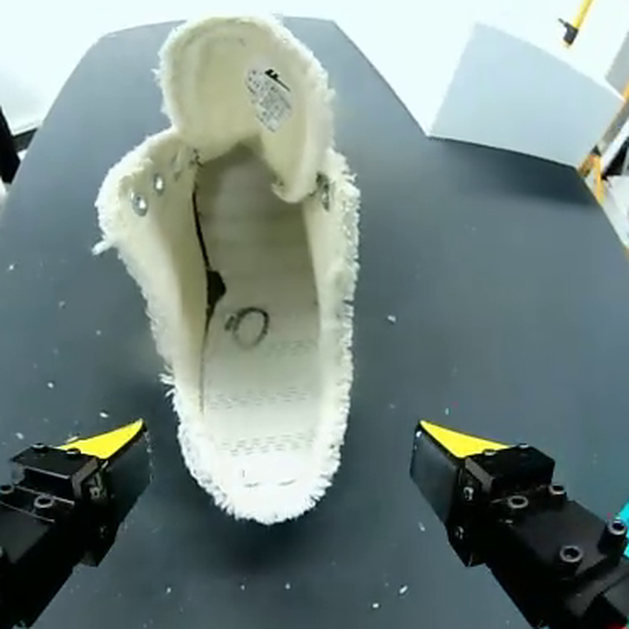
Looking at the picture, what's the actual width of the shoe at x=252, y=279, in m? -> approx. 0.084m
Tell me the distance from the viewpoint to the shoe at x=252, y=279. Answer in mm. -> approx. 205mm
